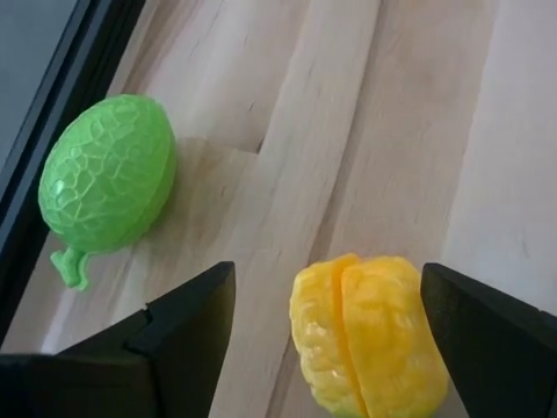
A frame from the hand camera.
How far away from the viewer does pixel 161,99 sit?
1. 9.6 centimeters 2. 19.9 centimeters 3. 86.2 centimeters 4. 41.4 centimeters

2.

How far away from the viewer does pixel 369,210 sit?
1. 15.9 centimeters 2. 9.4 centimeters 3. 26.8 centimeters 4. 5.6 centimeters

1.

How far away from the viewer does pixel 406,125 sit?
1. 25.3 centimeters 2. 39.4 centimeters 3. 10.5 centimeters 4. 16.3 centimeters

4.

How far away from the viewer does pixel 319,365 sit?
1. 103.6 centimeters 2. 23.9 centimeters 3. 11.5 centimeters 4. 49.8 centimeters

3.

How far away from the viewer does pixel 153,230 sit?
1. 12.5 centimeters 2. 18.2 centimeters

2.

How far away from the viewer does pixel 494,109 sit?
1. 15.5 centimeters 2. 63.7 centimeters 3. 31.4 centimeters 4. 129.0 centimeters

1.

